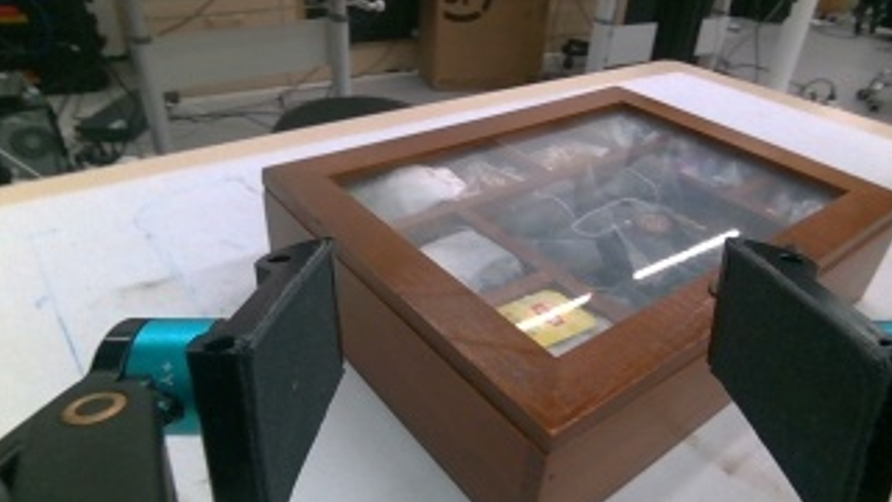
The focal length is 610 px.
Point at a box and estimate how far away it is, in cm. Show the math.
Position in the image: (483, 6)
Edge pixels: (421, 11), (546, 16)
Size in the image = sqrt((546 - 421)**2 + (16 - 11)**2) = 125 px
Actual size ~ 56.7 cm
Depth = focal length * actual size / size in the image = 610 * 56.7 / 125 = 276.7 cm
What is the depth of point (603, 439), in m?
0.19
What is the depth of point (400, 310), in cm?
21.4
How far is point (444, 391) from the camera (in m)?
0.20
